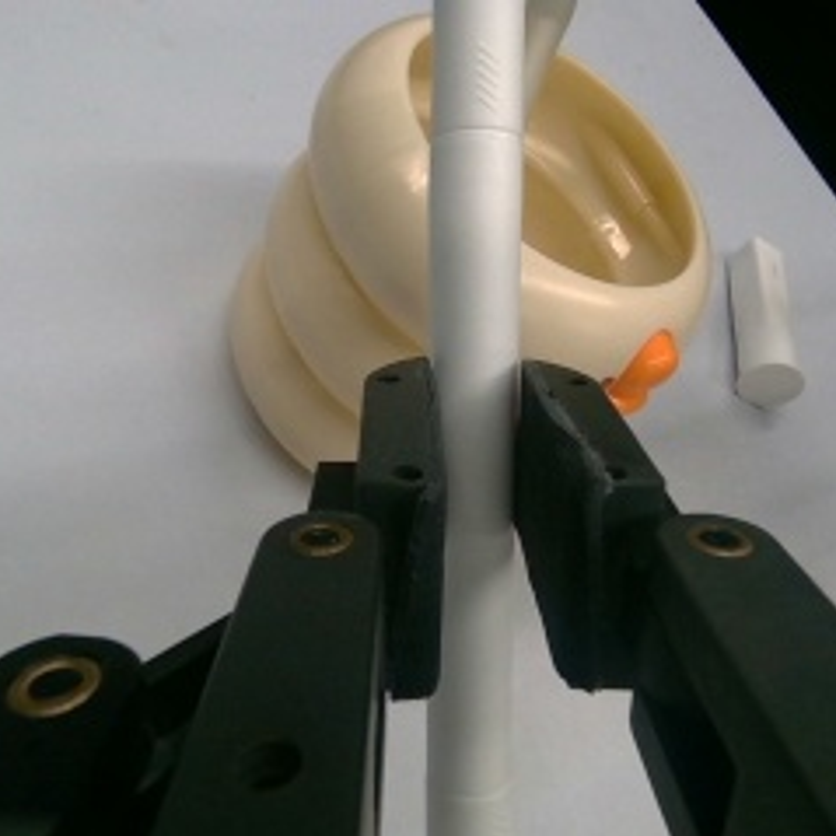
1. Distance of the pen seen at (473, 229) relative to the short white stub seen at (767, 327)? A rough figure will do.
I'd say 28 centimetres.
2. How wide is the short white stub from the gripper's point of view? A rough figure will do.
2 centimetres, roughly.
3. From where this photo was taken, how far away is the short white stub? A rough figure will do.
Looks like 33 centimetres.
